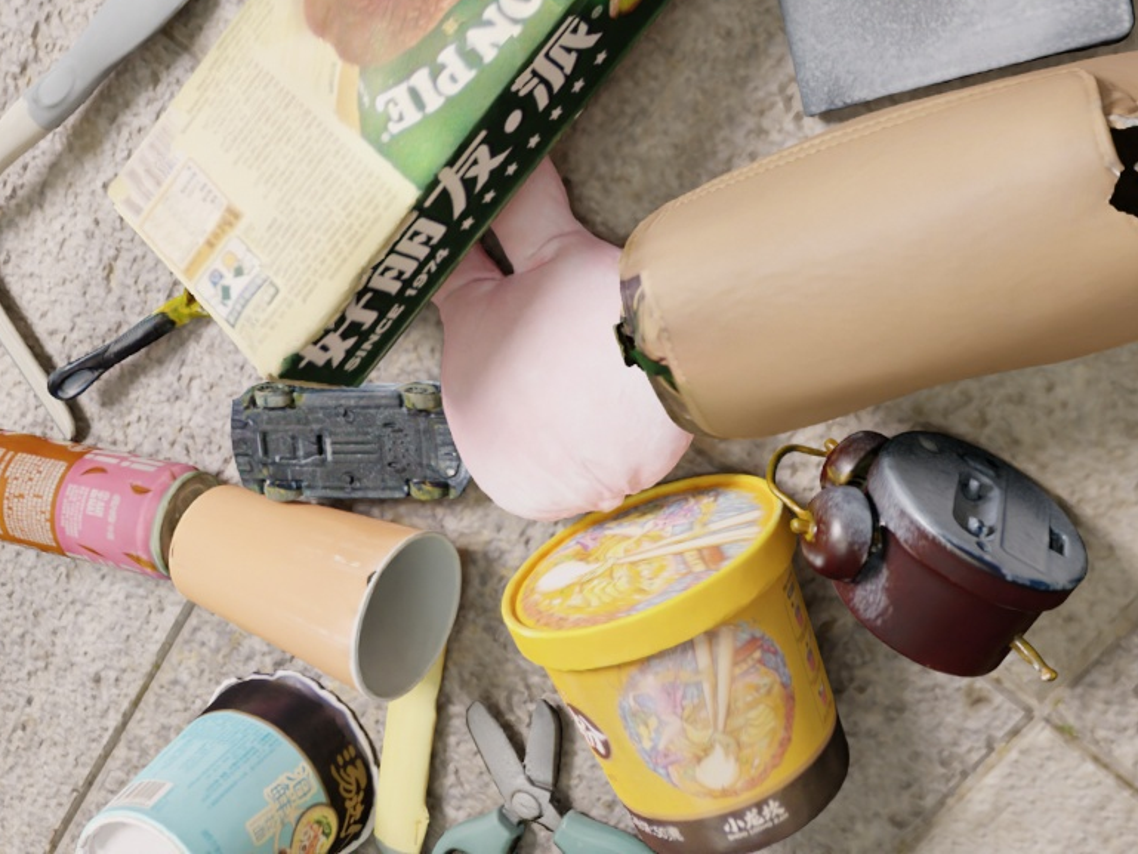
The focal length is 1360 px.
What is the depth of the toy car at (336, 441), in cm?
62.7
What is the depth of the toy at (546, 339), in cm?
56.4
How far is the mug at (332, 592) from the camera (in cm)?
63.1
